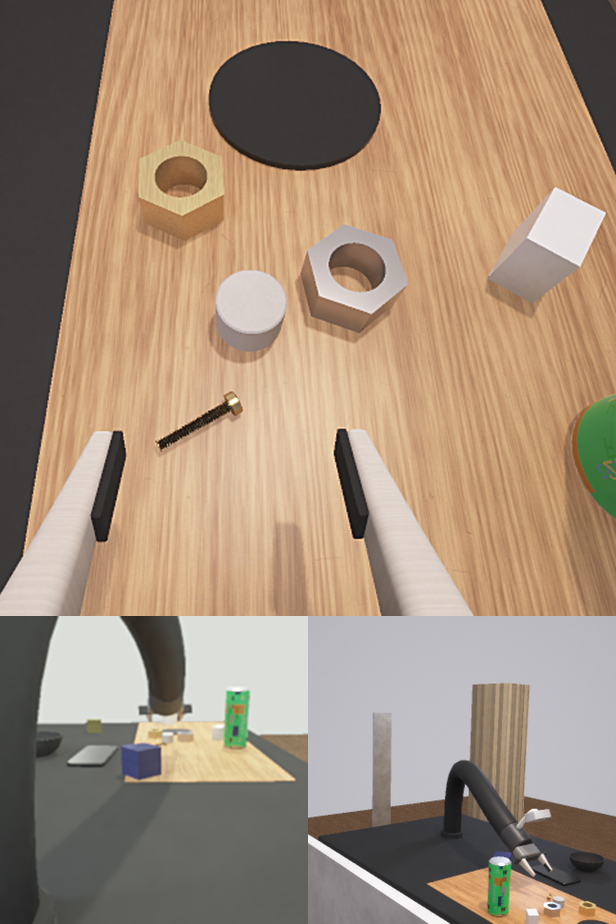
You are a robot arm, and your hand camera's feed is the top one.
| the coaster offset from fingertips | Right by 3.6 cm, up by 5.2 cm, forward by 19.5 cm. |
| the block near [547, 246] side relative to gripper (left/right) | Right. |
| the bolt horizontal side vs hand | Left. |
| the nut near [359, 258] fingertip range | 12.3 cm. |
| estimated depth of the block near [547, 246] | 20.2 cm. |
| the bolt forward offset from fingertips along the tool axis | 4.7 cm. |
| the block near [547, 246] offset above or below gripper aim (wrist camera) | Up by 1.6 cm. |
